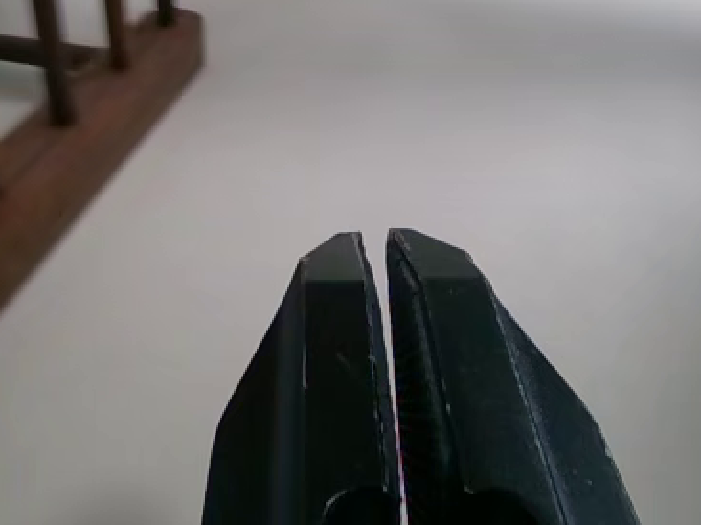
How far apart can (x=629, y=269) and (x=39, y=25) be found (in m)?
0.167

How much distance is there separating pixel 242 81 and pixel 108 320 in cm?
12.3

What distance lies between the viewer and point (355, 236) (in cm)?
9.7

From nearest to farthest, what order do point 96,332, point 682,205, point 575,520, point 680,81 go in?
1. point 575,520
2. point 96,332
3. point 682,205
4. point 680,81

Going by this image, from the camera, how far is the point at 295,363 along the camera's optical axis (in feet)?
0.238

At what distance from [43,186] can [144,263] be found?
0.032 metres

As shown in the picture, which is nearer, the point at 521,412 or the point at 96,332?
the point at 521,412

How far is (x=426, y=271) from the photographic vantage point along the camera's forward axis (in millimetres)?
85

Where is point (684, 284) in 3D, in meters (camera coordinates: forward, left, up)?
(0.200, -0.085, -0.005)

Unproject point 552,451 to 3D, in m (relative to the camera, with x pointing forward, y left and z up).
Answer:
(0.067, -0.017, -0.016)

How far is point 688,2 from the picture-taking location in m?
0.357

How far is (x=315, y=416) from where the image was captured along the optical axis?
0.066 meters

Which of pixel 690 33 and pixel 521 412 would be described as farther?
pixel 690 33

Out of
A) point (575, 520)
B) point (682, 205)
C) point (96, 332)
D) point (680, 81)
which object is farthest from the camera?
point (680, 81)

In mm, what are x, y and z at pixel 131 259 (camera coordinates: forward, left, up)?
(191, 56, 1)

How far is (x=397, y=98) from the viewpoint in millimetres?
263

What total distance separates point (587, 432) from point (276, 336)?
0.101 feet

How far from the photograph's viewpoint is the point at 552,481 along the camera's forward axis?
0.212 feet

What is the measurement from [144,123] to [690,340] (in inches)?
6.47

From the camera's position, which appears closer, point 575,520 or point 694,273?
point 575,520

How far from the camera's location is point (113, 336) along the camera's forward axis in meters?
0.170

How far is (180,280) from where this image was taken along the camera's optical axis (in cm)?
18.6

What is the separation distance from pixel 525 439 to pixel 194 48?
229 millimetres
